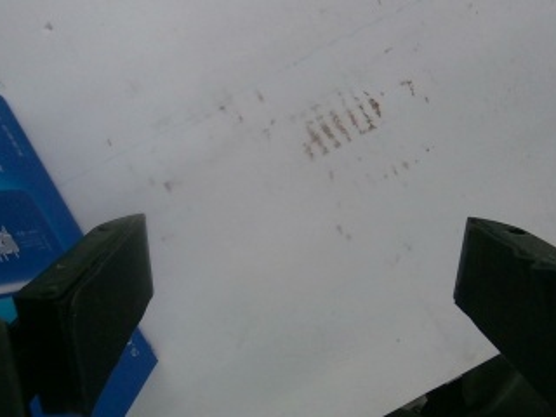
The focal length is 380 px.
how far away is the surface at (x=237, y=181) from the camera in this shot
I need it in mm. 305 millimeters.
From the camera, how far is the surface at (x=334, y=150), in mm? 311 millimeters.
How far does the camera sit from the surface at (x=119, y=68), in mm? 293 millimeters.
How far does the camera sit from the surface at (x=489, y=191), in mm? 324 millimeters.
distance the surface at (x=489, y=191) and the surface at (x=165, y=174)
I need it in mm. 270 millimeters.
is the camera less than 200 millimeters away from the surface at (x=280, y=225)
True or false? False.
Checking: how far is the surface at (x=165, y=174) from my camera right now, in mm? 299 millimeters.
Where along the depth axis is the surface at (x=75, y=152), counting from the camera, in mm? 292 millimeters.
